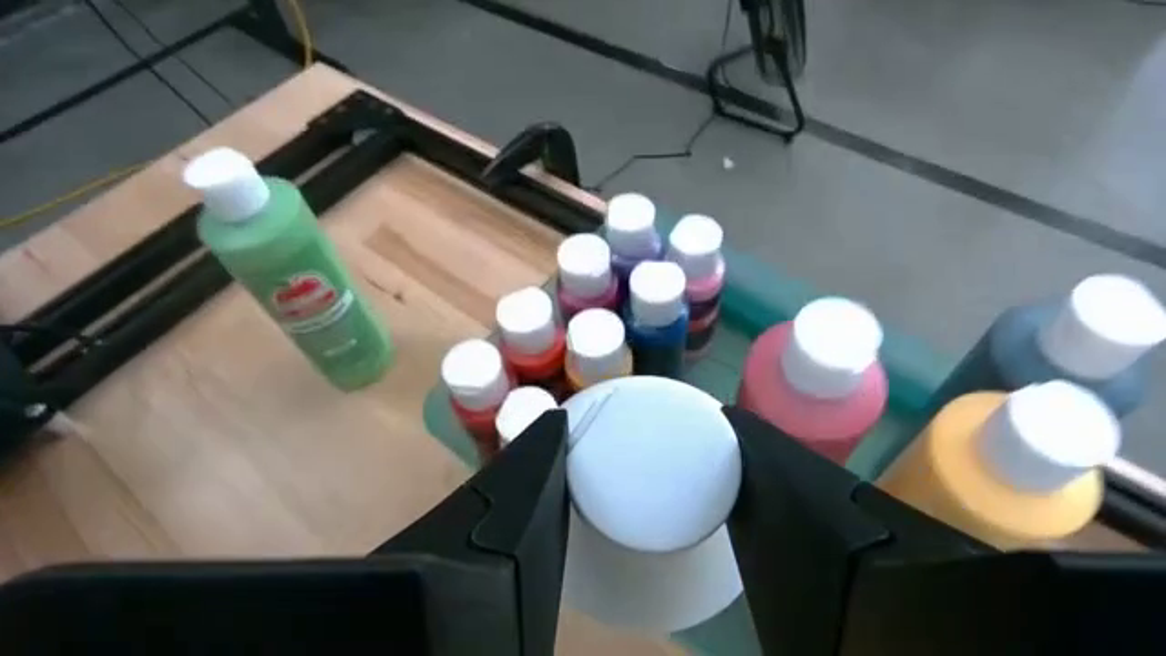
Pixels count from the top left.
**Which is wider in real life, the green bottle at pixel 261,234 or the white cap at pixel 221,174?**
the green bottle

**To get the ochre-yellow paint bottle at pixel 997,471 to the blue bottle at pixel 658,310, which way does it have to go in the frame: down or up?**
up

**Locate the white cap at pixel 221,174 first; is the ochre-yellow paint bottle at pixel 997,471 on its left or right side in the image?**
right

